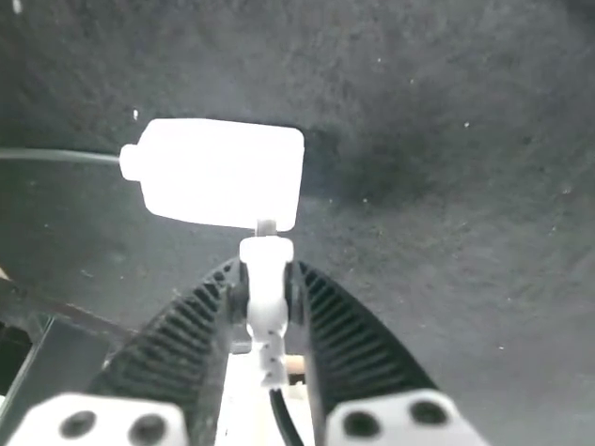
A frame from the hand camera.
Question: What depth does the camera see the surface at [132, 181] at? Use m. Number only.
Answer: 0.153

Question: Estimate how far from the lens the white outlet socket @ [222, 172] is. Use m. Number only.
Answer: 0.129

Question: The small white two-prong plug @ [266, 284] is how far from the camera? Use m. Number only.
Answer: 0.125

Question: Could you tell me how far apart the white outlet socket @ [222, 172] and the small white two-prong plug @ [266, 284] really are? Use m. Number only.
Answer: 0.036

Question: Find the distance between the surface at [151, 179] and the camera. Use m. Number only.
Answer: 0.133

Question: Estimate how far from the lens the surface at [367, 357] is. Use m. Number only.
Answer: 0.093

